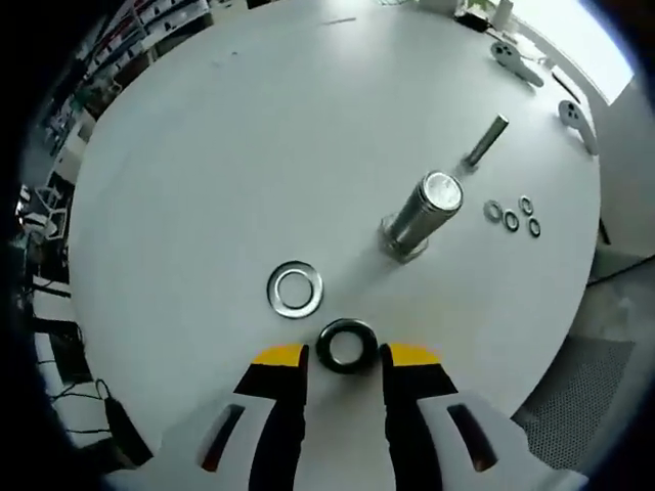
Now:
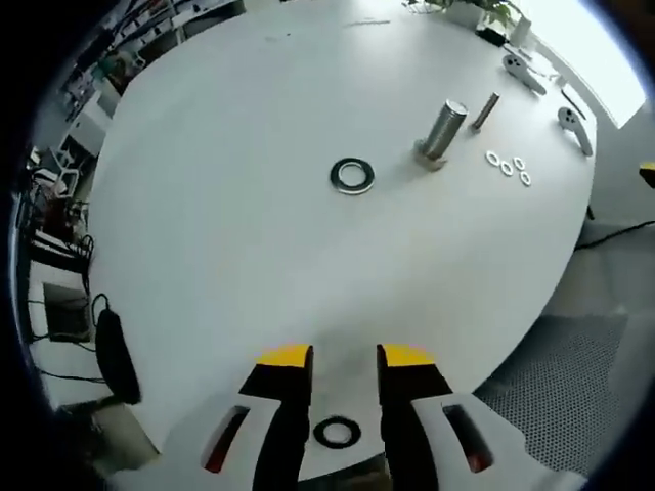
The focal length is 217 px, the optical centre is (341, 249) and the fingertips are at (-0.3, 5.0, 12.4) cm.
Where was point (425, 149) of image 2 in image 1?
[392, 238]
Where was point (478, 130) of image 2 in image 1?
[474, 167]
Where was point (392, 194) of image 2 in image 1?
[351, 303]
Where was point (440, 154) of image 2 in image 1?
[413, 246]
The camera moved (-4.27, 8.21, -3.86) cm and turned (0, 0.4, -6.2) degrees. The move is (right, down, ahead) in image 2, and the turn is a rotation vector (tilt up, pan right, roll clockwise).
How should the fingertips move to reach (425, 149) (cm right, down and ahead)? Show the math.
Match in image 1: (392, 238)
Lens distortion: too large to triangulate
Depth ≈ 16.1 cm
Right of the camera ≈ 7.1 cm
Down from the camera ≈ -8.5 cm
Offset = (right, down, depth) - fingertips = (7.1, -8.5, 16.1) - (-0.3, 5.0, 12.4) = (7.4, -13.5, 3.7) cm
Is that point where the fingertips would close? no
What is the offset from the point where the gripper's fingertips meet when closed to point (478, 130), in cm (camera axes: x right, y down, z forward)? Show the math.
Match in image 1: (474, 167)
Lens distortion: too large to triangulate
Depth ≈ 19.3 cm
Right of the camera ≈ 16.5 cm
Down from the camera ≈ -14.4 cm
Offset = (right, down, depth) - fingertips = (16.5, -14.4, 19.3) - (-0.3, 5.0, 12.4) = (16.8, -19.4, 6.9) cm
Is that point where the fingertips would close? no
